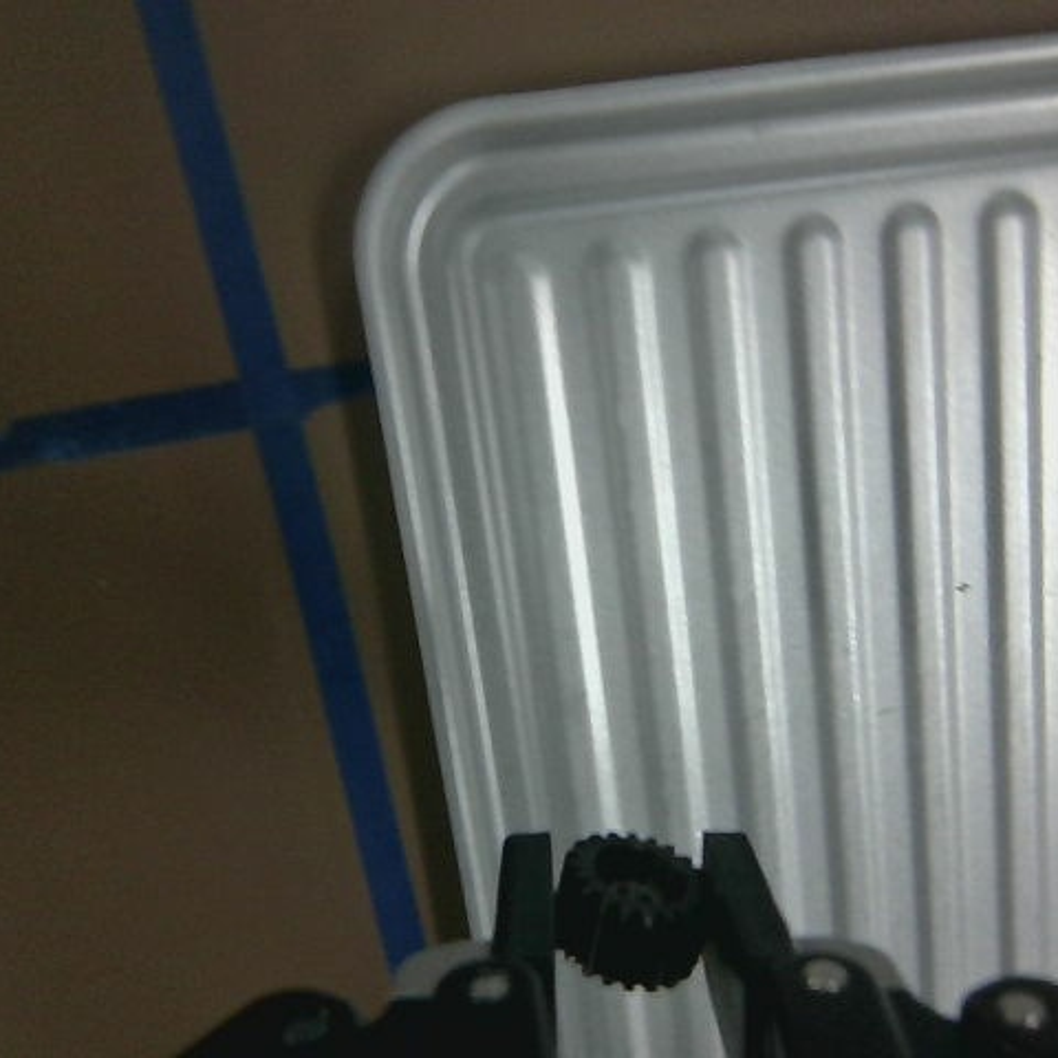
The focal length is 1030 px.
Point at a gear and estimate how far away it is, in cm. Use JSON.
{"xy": [627, 893], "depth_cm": 13.9}
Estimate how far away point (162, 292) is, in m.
0.204
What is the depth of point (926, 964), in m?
0.253
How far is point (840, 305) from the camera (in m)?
0.215
